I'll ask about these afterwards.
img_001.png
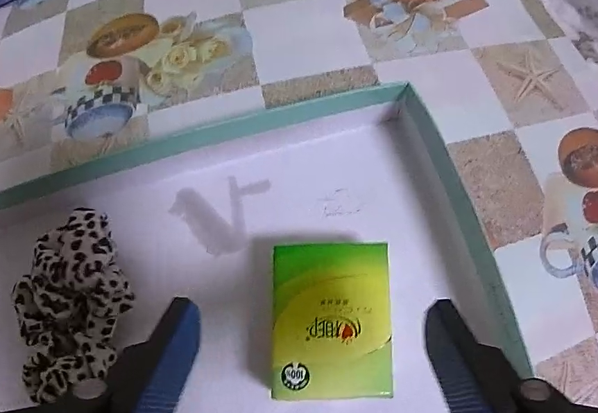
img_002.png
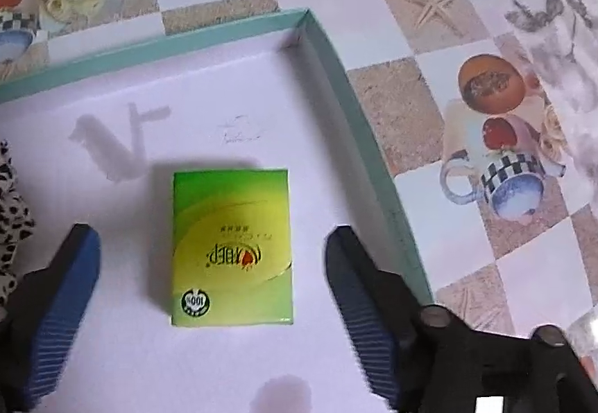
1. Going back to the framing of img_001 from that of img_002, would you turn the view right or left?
left
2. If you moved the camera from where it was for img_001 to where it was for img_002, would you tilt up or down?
down
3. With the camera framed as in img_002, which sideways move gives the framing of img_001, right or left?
left
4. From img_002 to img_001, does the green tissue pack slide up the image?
no
